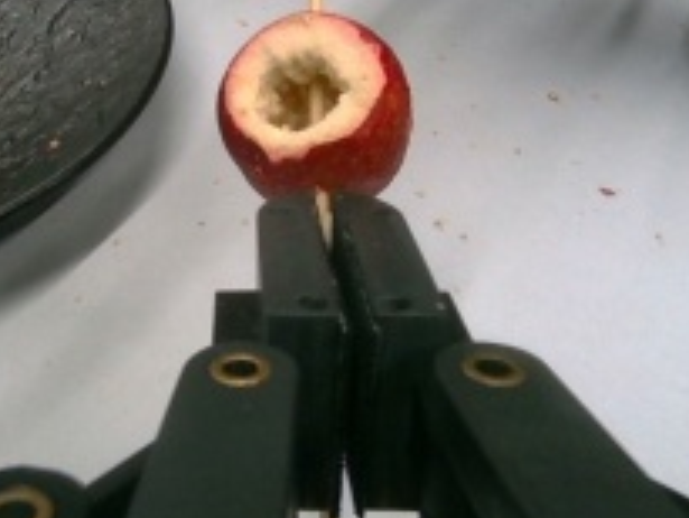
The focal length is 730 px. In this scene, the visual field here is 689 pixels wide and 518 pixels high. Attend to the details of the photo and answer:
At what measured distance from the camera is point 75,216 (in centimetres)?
18.3

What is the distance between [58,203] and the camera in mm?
185

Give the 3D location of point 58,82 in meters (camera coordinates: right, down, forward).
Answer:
(-0.080, -0.050, 0.194)

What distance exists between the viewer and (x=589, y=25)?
0.954 ft

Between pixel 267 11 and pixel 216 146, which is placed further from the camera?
pixel 267 11

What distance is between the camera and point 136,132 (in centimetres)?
20.8

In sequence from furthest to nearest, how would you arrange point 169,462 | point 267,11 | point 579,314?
point 267,11
point 579,314
point 169,462

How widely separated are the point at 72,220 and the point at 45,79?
0.047 m

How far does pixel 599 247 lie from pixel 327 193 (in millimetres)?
131

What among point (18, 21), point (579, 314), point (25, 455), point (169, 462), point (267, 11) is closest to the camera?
point (169, 462)

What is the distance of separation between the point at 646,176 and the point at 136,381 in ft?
0.542

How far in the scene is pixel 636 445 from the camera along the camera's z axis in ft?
0.556

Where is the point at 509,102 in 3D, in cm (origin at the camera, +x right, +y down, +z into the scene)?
(5.4, -5.2, 24.8)

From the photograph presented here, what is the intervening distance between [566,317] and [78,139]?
128 mm

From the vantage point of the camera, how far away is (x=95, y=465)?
5.60 inches

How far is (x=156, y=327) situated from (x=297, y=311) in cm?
9.7

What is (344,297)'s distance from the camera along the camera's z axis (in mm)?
87

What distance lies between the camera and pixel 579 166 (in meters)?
0.232

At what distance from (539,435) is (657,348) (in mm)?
137

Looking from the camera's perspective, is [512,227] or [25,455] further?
[512,227]

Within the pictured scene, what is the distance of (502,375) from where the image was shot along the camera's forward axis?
0.074m

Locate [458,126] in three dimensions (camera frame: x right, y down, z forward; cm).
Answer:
(3.5, -4.2, 23.5)

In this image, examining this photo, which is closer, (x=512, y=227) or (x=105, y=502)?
(x=105, y=502)
